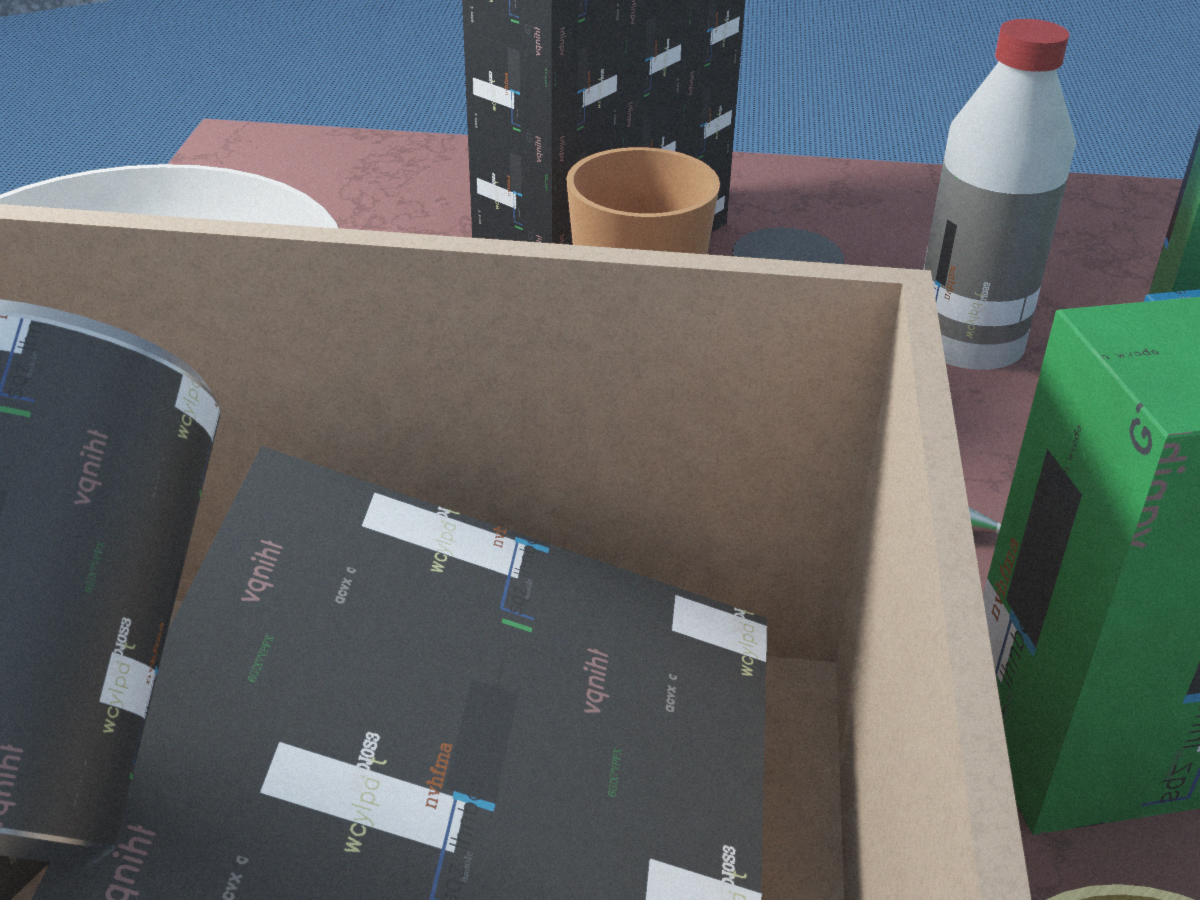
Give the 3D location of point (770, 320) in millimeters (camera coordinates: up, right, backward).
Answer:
(41, 54, -438)

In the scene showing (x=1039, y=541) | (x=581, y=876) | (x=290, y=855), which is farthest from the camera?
(x=1039, y=541)

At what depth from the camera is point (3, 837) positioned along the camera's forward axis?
0.864 ft

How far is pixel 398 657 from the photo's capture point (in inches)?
15.37

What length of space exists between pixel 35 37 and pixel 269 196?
224.4 centimetres

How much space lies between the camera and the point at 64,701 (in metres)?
0.275

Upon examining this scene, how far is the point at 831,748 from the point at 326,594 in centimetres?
19.8

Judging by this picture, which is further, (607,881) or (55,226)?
(55,226)

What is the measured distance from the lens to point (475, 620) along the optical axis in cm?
41.1

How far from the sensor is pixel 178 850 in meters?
0.324

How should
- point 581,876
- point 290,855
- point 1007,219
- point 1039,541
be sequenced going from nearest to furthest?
point 290,855
point 581,876
point 1039,541
point 1007,219

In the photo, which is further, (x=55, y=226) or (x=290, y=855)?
(x=55, y=226)

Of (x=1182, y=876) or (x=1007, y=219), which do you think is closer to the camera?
(x=1182, y=876)

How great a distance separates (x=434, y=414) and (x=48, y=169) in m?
1.945

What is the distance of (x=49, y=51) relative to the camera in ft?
8.434

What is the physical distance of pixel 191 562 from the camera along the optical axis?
1.745 ft

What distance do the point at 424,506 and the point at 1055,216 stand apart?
0.369 m

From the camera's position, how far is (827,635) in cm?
51.8

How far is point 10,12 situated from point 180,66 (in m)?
0.460

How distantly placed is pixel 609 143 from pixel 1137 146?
1916 mm

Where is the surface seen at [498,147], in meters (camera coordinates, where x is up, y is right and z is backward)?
(0.147, -0.049, -0.670)

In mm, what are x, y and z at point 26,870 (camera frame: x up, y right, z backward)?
(-134, -183, -438)

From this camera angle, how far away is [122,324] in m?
0.467
